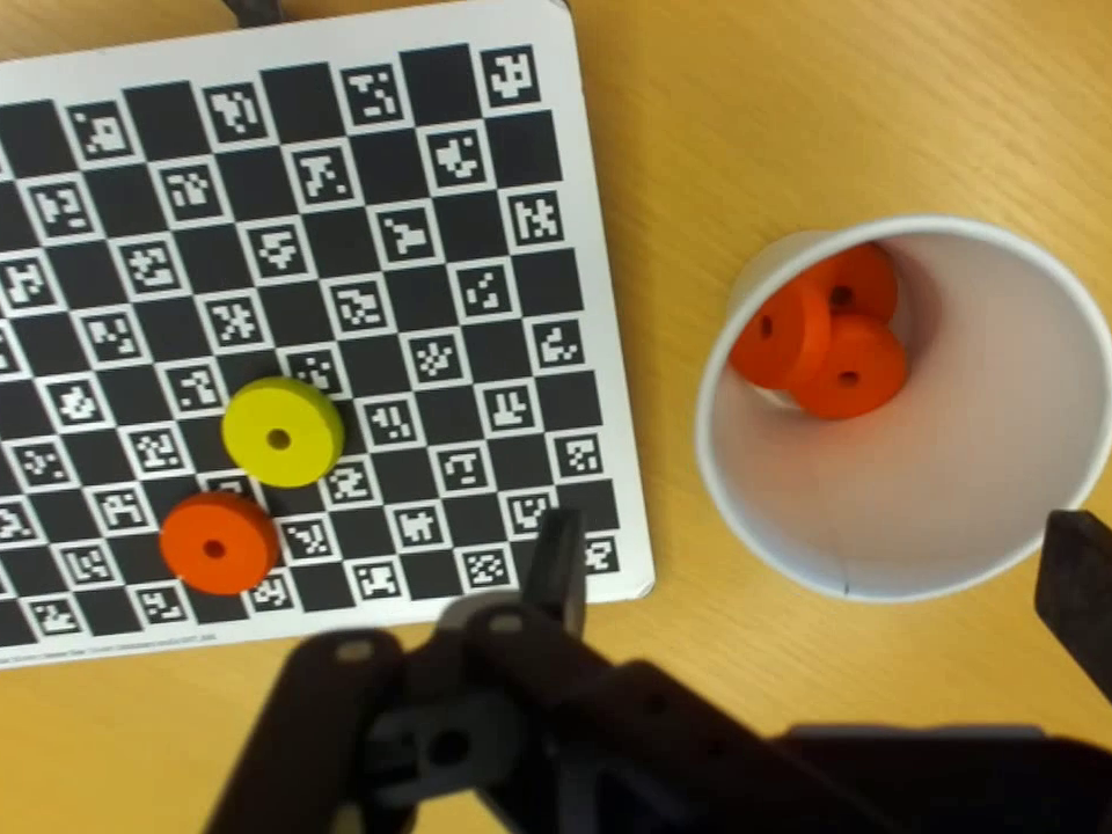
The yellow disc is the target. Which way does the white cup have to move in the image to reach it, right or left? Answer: Left.
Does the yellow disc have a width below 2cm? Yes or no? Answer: No.
